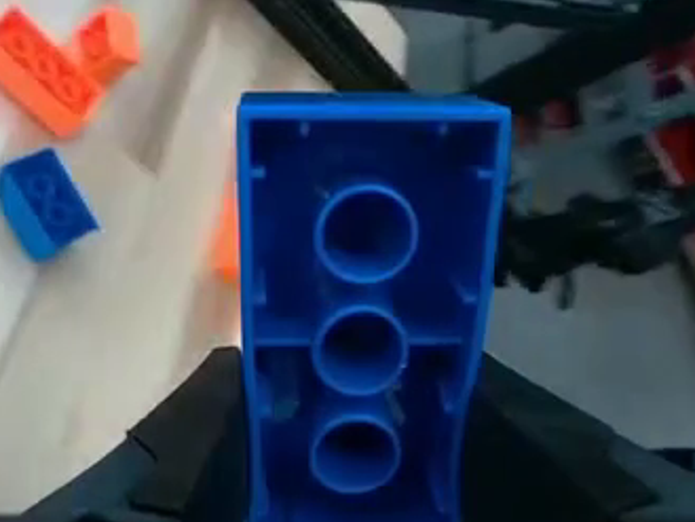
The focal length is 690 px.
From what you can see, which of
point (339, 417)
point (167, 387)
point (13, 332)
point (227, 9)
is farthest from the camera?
point (227, 9)

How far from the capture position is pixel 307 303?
9.8 centimetres

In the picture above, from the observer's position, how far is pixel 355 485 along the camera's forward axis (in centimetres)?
9.9

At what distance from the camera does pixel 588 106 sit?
3242mm

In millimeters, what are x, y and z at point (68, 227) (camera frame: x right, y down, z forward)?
(-139, -17, 328)

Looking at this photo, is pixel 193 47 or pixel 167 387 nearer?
pixel 167 387

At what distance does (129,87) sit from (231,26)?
0.440 ft

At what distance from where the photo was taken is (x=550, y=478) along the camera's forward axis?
0.233ft

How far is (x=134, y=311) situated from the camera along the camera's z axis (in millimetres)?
371

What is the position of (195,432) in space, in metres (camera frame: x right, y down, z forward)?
(-0.017, 0.019, 0.074)

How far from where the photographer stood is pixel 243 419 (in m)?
0.088

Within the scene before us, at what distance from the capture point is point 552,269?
32.44 inches

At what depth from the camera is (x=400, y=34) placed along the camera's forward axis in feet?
2.471

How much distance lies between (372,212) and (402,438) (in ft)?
0.115

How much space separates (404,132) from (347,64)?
546mm

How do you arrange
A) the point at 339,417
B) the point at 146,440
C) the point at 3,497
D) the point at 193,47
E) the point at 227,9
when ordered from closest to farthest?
1. the point at 146,440
2. the point at 339,417
3. the point at 3,497
4. the point at 193,47
5. the point at 227,9

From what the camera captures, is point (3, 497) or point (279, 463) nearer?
point (279, 463)

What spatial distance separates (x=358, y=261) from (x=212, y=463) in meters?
0.035

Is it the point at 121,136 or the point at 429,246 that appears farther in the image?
the point at 121,136

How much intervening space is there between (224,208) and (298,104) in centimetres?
37.8

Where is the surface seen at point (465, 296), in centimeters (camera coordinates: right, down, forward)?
(1.5, 0.5, 9.0)

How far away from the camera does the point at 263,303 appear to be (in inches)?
3.79

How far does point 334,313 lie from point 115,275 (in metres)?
0.304
